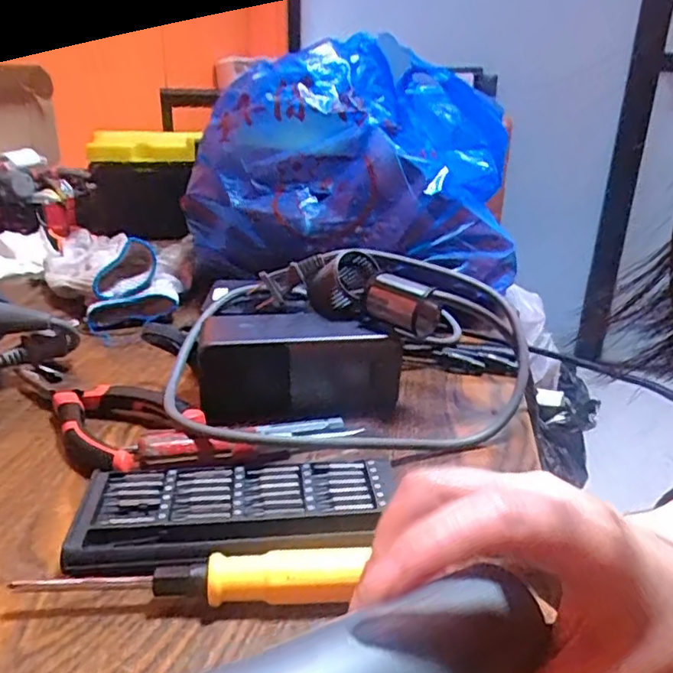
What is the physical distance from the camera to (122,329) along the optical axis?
1.665 ft

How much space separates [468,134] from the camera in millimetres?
578

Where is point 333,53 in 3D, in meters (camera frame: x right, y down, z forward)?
(-0.003, -0.247, 0.532)

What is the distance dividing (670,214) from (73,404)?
70.60 inches

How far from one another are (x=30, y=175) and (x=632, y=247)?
1.59 m

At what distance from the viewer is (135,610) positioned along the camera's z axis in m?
0.25

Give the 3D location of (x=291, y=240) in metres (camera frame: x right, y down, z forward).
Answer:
(-0.037, -0.079, 0.499)

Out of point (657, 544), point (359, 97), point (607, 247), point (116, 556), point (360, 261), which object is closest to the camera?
point (657, 544)

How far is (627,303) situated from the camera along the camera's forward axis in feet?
5.95

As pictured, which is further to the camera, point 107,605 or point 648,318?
point 648,318

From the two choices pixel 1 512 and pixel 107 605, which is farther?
pixel 1 512

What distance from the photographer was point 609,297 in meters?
1.81

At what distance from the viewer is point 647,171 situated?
1642mm

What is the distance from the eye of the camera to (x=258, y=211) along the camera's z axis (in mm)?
513

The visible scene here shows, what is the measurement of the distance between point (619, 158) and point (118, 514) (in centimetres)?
162.0

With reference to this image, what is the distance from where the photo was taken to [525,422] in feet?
1.29

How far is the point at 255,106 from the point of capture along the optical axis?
19.52 inches

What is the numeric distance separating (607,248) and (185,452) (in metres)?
1.68

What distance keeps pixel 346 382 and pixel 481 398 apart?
101 mm

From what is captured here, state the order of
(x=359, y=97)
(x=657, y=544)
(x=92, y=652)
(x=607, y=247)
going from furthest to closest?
(x=607, y=247) → (x=359, y=97) → (x=92, y=652) → (x=657, y=544)

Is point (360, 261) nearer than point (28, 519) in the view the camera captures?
No

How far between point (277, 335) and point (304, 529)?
0.14 meters

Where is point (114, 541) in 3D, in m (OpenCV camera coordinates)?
(-0.100, 0.092, 0.274)
